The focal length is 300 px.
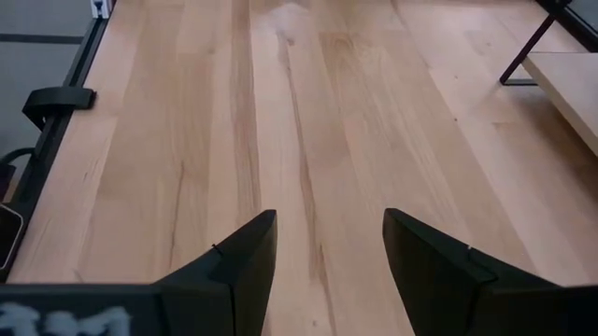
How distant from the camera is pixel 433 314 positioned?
0.07m

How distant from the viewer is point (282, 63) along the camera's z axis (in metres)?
0.38

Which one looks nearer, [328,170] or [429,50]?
[328,170]

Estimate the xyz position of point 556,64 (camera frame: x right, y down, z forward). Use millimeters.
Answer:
(311, -126, 362)

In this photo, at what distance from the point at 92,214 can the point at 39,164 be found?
7.6cm

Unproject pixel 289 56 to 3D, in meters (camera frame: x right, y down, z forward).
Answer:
(-0.014, -0.146, 0.390)

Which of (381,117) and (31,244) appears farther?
(381,117)

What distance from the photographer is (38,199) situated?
0.816ft

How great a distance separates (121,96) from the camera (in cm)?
32.1

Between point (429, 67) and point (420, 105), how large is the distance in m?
0.08

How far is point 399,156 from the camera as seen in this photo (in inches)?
12.44

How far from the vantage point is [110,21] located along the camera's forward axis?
1.283 feet

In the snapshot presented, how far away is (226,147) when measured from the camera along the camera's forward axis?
0.981ft

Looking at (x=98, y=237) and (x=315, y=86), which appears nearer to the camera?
(x=98, y=237)

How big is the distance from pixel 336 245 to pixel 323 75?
0.22m

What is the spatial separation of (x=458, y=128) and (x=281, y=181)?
219mm

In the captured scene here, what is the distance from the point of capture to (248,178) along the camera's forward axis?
0.922ft
